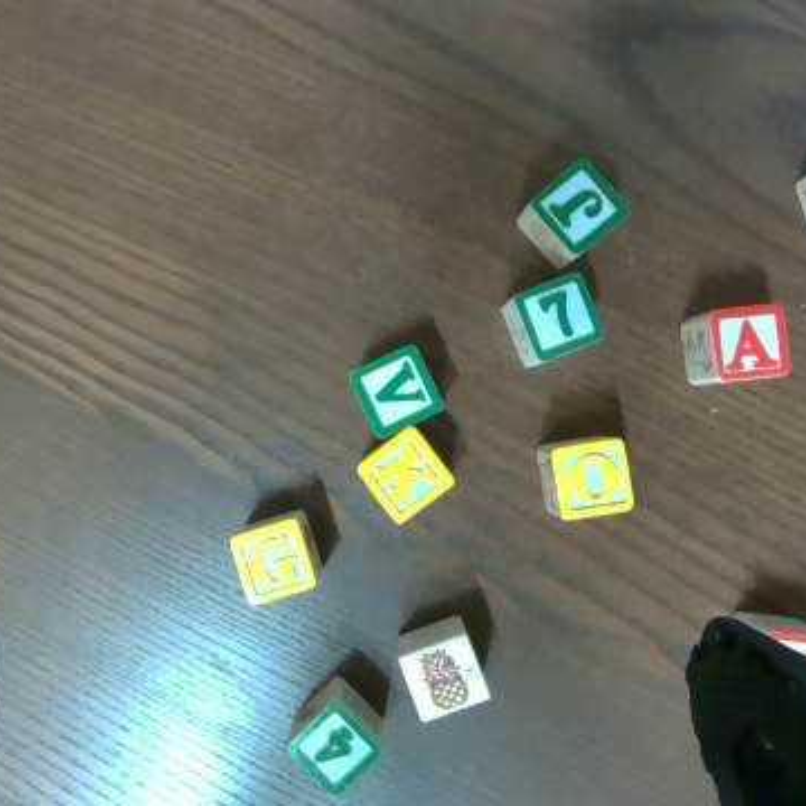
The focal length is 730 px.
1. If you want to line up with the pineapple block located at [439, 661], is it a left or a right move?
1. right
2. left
1
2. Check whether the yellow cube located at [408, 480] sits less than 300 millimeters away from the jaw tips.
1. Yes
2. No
1
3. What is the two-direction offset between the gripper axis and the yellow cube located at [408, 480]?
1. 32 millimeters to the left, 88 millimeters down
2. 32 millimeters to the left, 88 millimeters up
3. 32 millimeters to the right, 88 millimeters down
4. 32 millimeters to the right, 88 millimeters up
3
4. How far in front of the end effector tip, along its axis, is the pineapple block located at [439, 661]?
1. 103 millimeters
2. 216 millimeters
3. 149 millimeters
3
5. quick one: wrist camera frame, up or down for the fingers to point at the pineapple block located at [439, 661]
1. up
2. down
2
